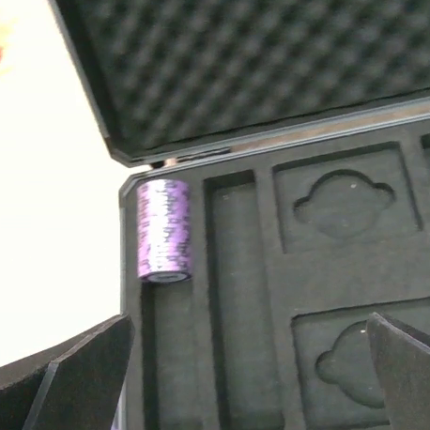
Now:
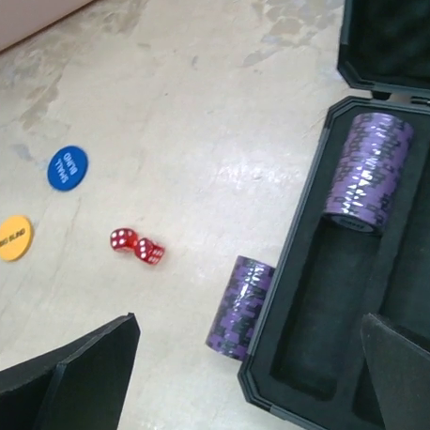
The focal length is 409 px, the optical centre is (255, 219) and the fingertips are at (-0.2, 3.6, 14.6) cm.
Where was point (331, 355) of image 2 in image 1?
[197, 396]
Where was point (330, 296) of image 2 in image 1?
[178, 345]
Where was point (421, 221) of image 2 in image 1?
[223, 251]
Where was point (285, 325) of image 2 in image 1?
[145, 391]
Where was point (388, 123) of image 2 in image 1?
[161, 186]
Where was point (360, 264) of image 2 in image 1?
[191, 306]
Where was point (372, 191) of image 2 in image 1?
[167, 244]
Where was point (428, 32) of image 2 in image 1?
[168, 106]
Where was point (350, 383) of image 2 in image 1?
[212, 413]
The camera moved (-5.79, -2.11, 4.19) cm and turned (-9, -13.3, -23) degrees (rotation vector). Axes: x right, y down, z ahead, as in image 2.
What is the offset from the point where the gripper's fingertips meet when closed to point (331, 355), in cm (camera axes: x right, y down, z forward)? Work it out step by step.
In image 1: (197, 396)
Lens distortion: small
With the camera's turn undone = (197, 396) rotated by (9, 13.3, 23) degrees = (243, 307)
Shift in x = 243 - 331 = -88 px
Pixels from centre = 243 - 255 = -12 px
Depth = (focal length × move right - pixels from centre × move ahead) / shift = (409 × (-5.79) - (-12) × 4.19) / (-88) = (-2368.11 - (-50.28)) / (-88) = -2317.83 / (-88) = 26.3 cm
Right of the camera = (x - centre x) × depth / focal length = (331 - 255) × 26.3 / 409 = 4.9 cm
Down from the camera = (y - centre y) × depth / focal length = (355 - 219) × 26.3 / 409 = 8.7 cm
From the fingertips = (right, down, depth) - fingertips = (4.9, 8.7, 26.3) - (-0.2, 3.6, 14.6) = (5.1, 5.1, 11.7) cm
Would the fingertips close on that exact spot? no
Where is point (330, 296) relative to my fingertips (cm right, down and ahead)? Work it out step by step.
In image 1: (178, 345)
Lens distortion: small
With the camera's turn undone = (178, 345) rotated by (9, 13.3, 23) degrees = (244, 257)
Shift in x = 244 - 330 = -86 px
Pixels from centre = 244 - 255 = -11 px
Depth = (focal length × move right - pixels from centre × move ahead) / shift = (409 × (-5.79) - (-11) × 4.19) / (-86) = (-2368.11 - (-46.09)) / (-86) = -2322.02 / (-86) = 27.0 cm
Right of the camera = (x - centre x) × depth / focal length = (330 - 255) × 27.0 / 409 = 5.0 cm
Down from the camera = (y - centre y) × depth / focal length = (296 - 219) × 27.0 / 409 = 5.1 cm
From the fingertips = (right, down, depth) - fingertips = (5.0, 5.1, 27.0) - (-0.2, 3.6, 14.6) = (5.2, 1.5, 12.4) cm
Would the fingertips close on that exact spot? no
